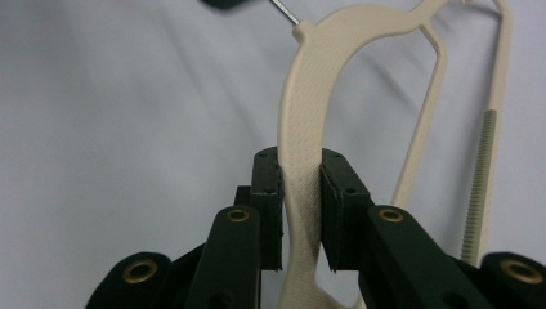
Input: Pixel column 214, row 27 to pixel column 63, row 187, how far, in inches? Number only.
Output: 5.0
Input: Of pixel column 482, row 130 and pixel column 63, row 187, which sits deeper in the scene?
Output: pixel column 482, row 130
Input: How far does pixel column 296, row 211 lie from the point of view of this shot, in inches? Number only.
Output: 3.3
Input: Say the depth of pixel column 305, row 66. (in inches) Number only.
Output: 3.4
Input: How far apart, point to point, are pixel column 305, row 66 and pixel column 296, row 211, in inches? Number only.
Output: 1.7
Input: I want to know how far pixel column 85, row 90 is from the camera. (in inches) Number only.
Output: 5.9
